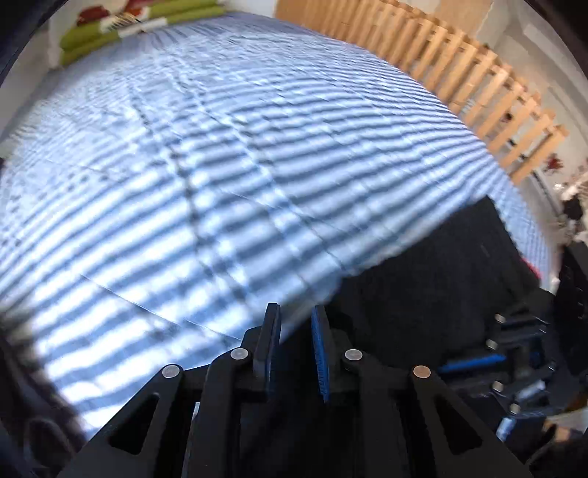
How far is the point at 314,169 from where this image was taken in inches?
6.93

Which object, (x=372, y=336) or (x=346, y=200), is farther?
(x=346, y=200)

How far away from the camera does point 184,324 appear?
10.8 centimetres

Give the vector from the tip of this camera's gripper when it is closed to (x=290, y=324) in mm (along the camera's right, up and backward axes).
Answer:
(-2, -7, 12)

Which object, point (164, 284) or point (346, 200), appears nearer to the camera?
point (164, 284)

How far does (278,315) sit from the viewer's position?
99mm

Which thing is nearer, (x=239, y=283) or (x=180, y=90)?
(x=239, y=283)

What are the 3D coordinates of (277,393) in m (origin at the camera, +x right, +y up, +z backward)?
(-0.008, -0.074, -0.097)

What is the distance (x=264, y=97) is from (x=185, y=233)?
0.606 ft

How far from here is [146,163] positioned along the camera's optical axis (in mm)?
147

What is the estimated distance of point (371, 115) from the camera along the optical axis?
0.803 ft

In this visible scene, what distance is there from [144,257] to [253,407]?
10.8 centimetres

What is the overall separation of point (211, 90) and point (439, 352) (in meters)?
0.337

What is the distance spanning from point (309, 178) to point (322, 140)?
56 mm

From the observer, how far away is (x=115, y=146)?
0.488ft

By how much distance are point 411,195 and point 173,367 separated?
21.8cm

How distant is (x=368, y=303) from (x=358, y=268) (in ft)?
0.080

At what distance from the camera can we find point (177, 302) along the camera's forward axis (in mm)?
112

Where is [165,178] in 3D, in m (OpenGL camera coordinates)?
(-0.097, 0.052, -0.144)

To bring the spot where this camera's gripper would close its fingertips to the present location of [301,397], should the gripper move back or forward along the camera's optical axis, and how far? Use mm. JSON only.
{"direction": "back", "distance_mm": 33}

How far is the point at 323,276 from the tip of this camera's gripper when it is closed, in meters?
0.025

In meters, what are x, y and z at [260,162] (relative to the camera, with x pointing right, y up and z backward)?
(-0.027, 0.067, -0.167)

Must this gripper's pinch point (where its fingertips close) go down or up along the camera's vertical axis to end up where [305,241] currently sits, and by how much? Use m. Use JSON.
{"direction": "up", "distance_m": 0.039}

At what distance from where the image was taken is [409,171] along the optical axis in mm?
207

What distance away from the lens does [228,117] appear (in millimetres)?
186
